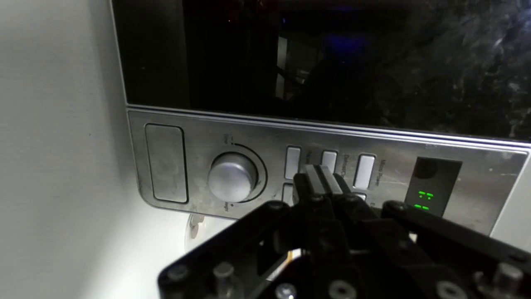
Prompt: How much is the width of the round knob at pixel (232, 176)? Use mm.
Response: 31 mm

Prompt: Say how far the green-lit display at pixel (434, 187) is from the round knob at pixel (232, 176). Use mm.
Response: 121 mm

Prompt: How far is the round knob at pixel (232, 176) from me, looking through this camera? Use mm.
Response: 194 mm

